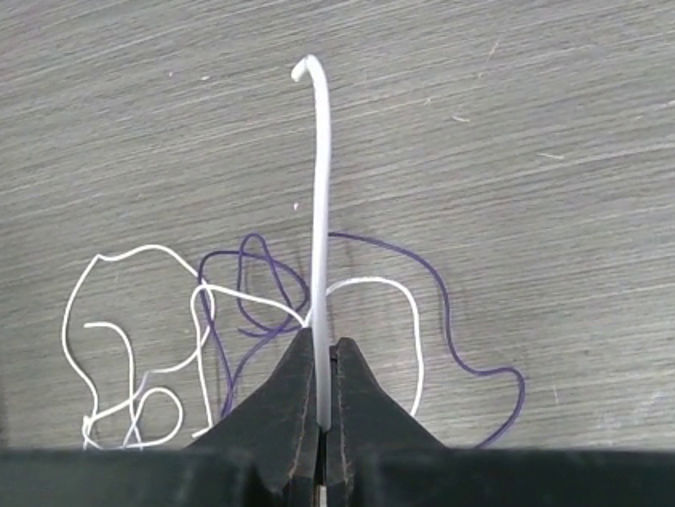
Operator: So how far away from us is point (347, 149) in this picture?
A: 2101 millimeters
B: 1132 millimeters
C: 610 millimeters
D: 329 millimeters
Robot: D: 329 millimeters
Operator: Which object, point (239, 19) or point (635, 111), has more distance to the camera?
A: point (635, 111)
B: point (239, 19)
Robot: B: point (239, 19)
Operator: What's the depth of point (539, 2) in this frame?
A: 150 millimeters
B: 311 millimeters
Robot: B: 311 millimeters
